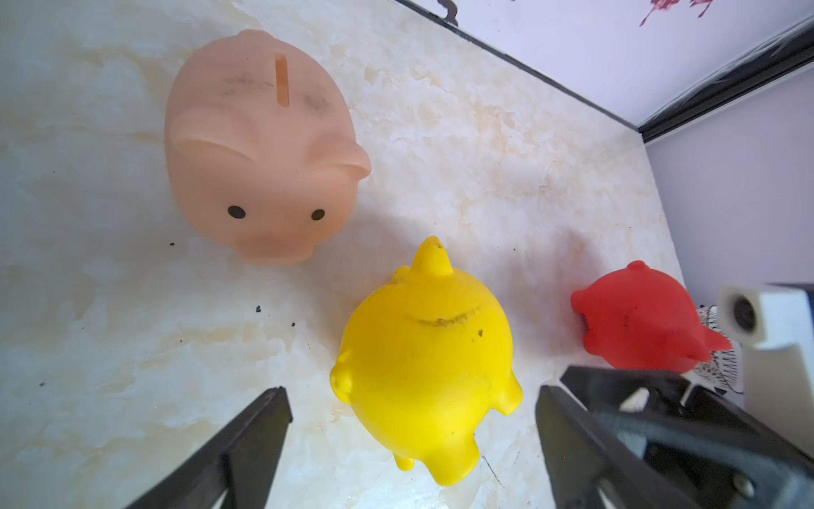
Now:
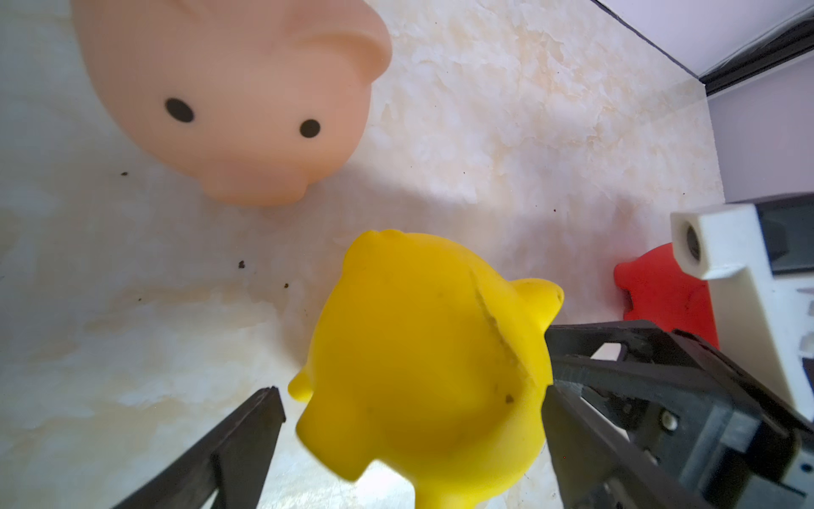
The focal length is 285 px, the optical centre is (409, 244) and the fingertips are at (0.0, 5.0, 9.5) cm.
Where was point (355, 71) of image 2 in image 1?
[347, 176]
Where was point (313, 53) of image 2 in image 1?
[320, 172]
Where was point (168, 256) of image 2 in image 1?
[202, 306]
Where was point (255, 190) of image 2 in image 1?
[276, 255]
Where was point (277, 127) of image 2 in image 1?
[297, 216]
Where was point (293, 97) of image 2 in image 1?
[308, 198]
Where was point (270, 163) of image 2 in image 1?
[288, 238]
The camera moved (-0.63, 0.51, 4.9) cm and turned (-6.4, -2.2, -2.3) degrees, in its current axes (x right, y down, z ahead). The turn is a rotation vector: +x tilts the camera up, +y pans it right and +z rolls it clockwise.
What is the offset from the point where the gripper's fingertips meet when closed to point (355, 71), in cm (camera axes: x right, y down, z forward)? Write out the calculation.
Match in image 1: (347, 176)
Lens distortion: small
Corrected for the turn = (347, 176) rotated by (6.4, 2.2, 2.3) degrees = (360, 140)
Disparity in y = 140 - 71 = 69 px
Pixels from centre = 140 - 244 = -104 px
Depth = (focal length * move down - pixels from centre * move ahead) / disparity = (285 * 0.51 - (-104) * 4.9) / 69 = (145.35 - (-509.6)) / 69 = 654.95 / 69 = 9.5 cm
Right of the camera ~ -1.8 cm
Down from the camera ~ -5.4 cm
From the fingertips = (right, down, depth) - fingertips = (-1.8, -5.4, 9.5) - (0.0, 5.0, 9.5) = (-1.8, -10.4, 0.0) cm
If I closed now, would that point be between the fingertips? no
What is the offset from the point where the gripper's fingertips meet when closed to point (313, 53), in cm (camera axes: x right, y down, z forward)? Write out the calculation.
Match in image 1: (320, 172)
Lens distortion: small
Corrected for the turn = (320, 172) rotated by (6.4, 2.2, 2.3) degrees = (333, 135)
Disparity in y = 135 - 53 = 82 px
Pixels from centre = 135 - 244 = -109 px
Depth = (focal length * move down - pixels from centre * move ahead) / disparity = (285 * 0.51 - (-109) * 4.9) / 82 = (145.35 - (-534.1)) / 82 = 679.45 / 82 = 8.3 cm
Right of the camera ~ -2.8 cm
Down from the camera ~ -5.2 cm
From the fingertips = (right, down, depth) - fingertips = (-2.8, -5.2, 8.3) - (0.0, 5.0, 9.5) = (-2.8, -10.2, -1.2) cm
If I closed now, would that point be between the fingertips? no
